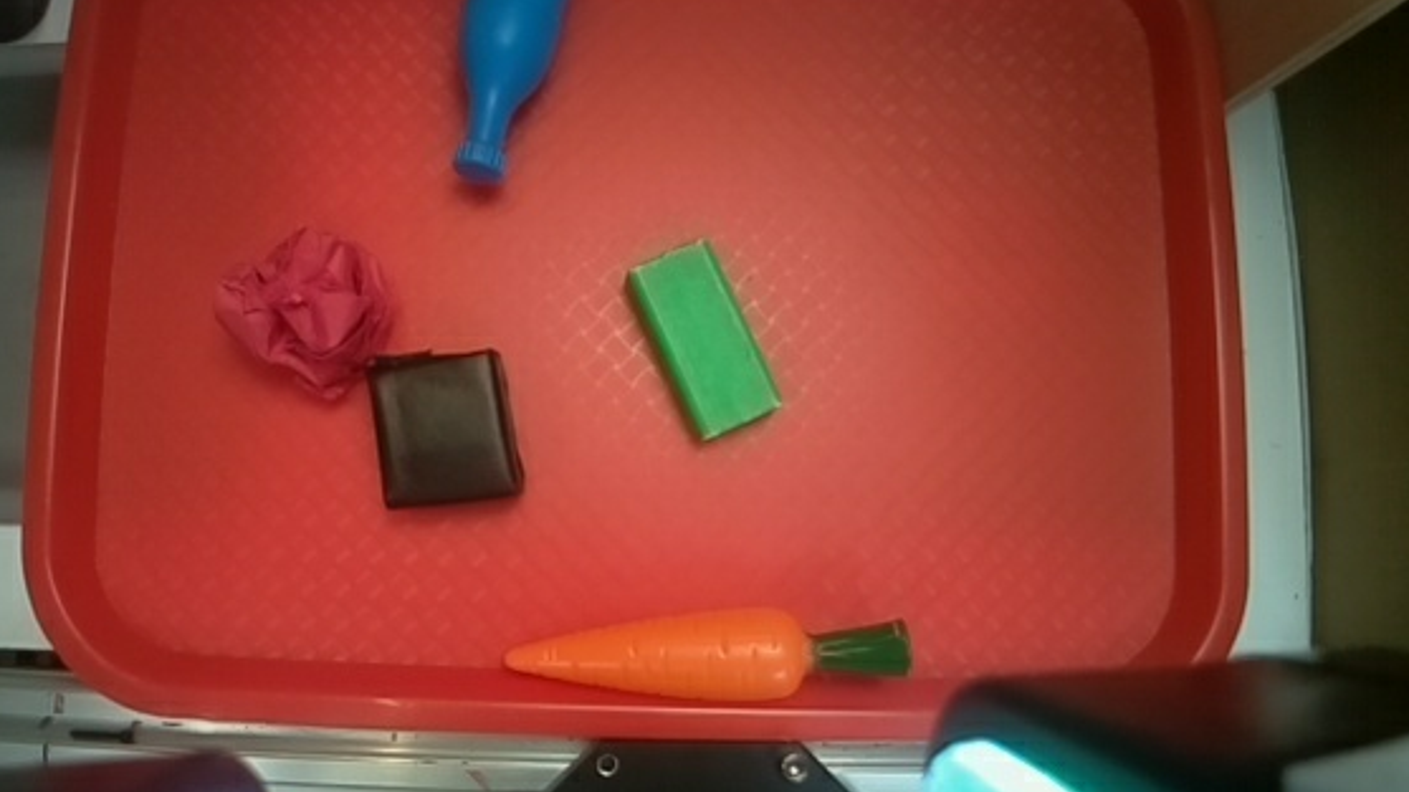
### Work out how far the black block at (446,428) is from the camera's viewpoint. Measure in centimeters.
25.3 centimeters.

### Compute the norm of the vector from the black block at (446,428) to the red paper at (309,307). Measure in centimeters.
5.2 centimeters.

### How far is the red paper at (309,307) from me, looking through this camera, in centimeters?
23.6 centimeters.

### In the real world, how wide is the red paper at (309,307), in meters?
0.044 meters.

